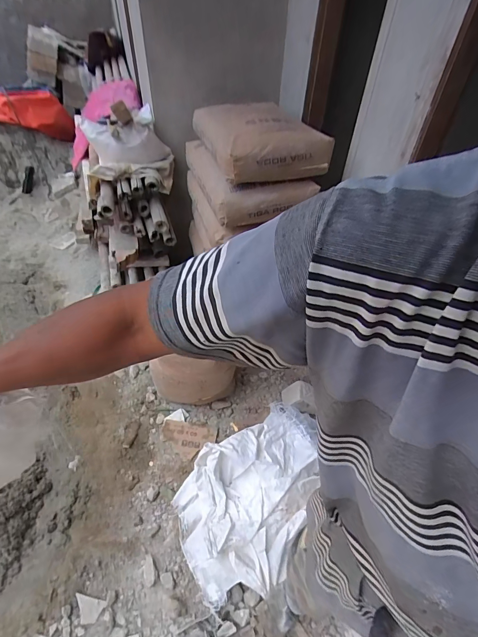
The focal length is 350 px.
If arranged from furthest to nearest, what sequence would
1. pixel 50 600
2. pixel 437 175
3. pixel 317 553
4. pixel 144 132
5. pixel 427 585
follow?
1. pixel 144 132
2. pixel 50 600
3. pixel 317 553
4. pixel 427 585
5. pixel 437 175

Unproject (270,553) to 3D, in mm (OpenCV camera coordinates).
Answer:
(101, 748, 1096)

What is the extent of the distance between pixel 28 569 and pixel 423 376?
1511 mm

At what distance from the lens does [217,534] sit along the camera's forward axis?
110.4cm

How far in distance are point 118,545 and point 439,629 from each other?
3.827 feet

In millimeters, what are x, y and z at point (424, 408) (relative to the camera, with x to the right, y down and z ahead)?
(121, 59, 225)

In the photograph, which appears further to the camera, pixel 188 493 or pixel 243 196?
pixel 188 493

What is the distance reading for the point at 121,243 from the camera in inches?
57.63

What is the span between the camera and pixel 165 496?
1.271 m

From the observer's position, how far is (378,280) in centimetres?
20.8

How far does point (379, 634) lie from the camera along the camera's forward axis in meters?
0.402

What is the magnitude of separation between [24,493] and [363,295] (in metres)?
1.573

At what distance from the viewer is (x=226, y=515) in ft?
3.812

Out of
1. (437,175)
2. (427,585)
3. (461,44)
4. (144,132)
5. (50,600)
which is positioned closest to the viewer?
(437,175)

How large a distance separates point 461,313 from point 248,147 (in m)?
1.007

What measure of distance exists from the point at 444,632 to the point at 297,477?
93.3cm

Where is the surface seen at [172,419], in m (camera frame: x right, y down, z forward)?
(-0.278, 0.425, 1.451)

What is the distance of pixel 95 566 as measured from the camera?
114.9 centimetres

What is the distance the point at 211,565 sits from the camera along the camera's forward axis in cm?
106.0

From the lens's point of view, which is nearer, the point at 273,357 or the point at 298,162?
the point at 273,357

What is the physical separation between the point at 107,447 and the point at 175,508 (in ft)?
1.276

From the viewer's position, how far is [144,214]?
1539mm

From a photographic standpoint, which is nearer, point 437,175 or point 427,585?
point 437,175
